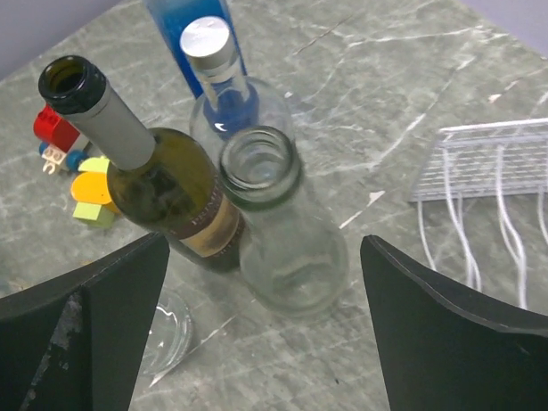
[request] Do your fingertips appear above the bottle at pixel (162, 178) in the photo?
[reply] no
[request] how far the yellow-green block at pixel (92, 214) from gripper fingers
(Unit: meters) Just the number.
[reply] 0.359
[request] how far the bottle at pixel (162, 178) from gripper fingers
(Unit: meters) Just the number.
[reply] 0.124
